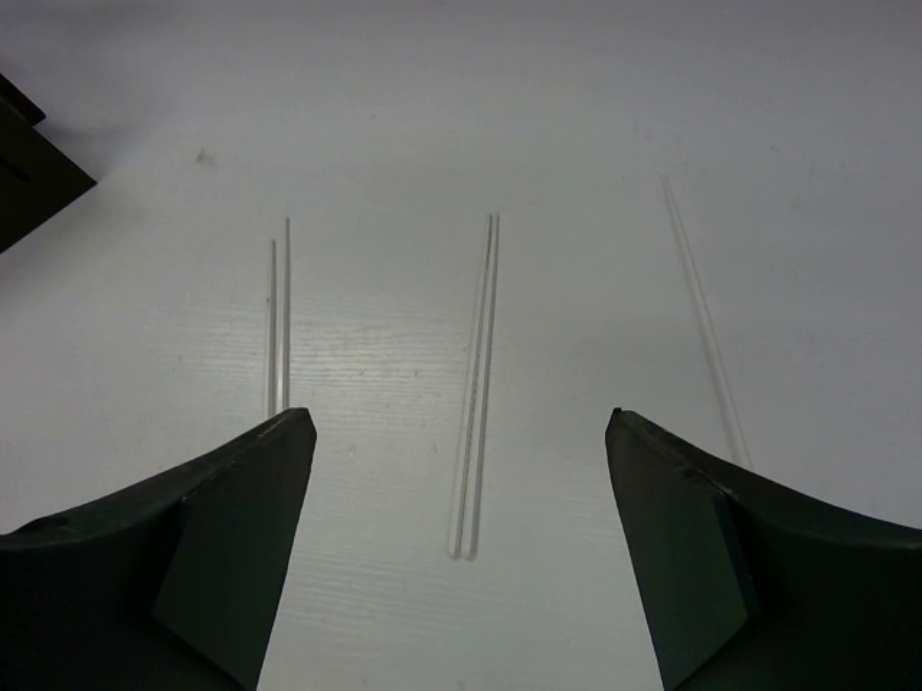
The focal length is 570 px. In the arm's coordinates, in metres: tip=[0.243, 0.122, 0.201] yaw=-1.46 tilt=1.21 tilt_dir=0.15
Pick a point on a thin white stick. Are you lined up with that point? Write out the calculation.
Thin white stick: at (712, 349)
Where the gripper would land if it went straight down: (496, 496)
Gap right in the picture ≈ 0.138 m
Gap up in the picture ≈ 0.088 m
Picture right, in the arm's axes = (cos(yaw), sin(yaw)) = (cos(-1.46), sin(-1.46)) = (0.111, -0.994)
Picture up, in the arm's axes = (-sin(yaw), cos(yaw)) = (0.994, 0.111)
Move = gap right × picture right + gap up × picture up = 0.138 × (0.111, -0.994) + 0.088 × (0.994, 0.111) = (0.103, -0.127) m
New position = tip + move = (0.243, 0.122) + (0.103, -0.127) = (0.346, -0.005) m
Length of the move = √(0.103² + (-0.127)²) = 0.164 m
Lined up (within 0.02 m)? 0.164 ≥ 0.02, so no
